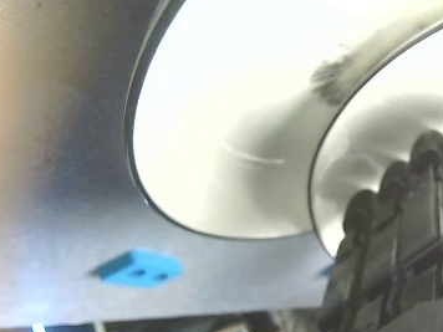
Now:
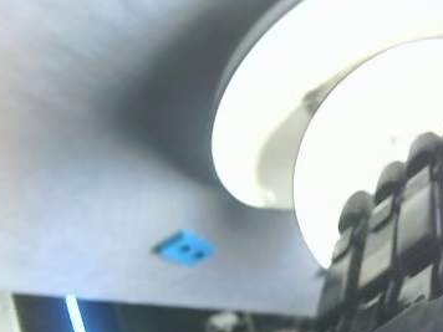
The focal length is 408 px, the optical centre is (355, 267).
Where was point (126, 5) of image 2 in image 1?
out of view
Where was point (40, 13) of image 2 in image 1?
out of view
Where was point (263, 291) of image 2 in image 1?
[253, 294]
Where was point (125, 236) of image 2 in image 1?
[44, 265]
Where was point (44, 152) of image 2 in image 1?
out of view
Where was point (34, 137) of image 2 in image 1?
out of view
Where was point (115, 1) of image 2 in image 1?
out of view
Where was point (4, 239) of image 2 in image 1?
out of view
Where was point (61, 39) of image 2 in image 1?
out of view
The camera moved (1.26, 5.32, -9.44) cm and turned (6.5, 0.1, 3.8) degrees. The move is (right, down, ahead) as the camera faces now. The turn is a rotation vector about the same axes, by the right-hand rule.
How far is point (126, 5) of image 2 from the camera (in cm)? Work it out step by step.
Same point in image 1: out of view, so can't triangulate
Depth by eye ≈ 16.0 cm
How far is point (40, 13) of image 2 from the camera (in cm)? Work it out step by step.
Same point in image 1: out of view, so can't triangulate
Depth by eye ≈ 14.8 cm
